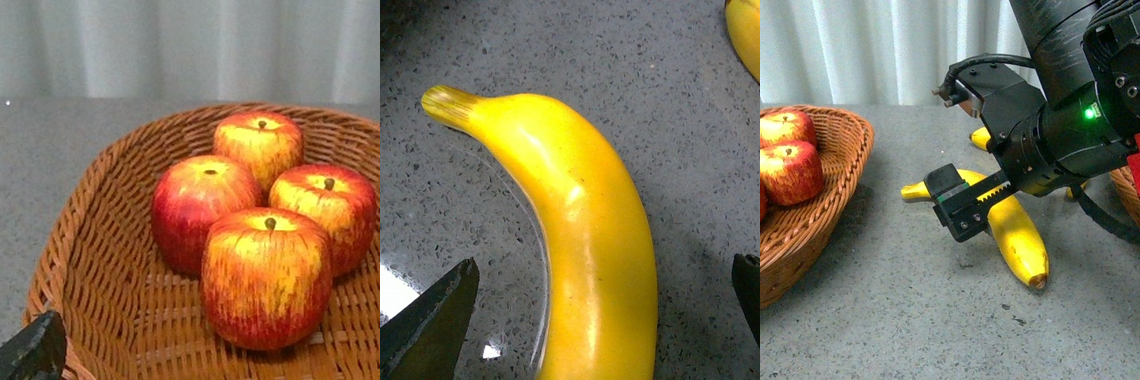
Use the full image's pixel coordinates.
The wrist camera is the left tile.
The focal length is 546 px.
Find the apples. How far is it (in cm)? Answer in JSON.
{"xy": [266, 278], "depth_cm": 25.2}
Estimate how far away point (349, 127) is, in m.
0.426
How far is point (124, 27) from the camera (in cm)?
64.4
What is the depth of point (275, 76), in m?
0.678
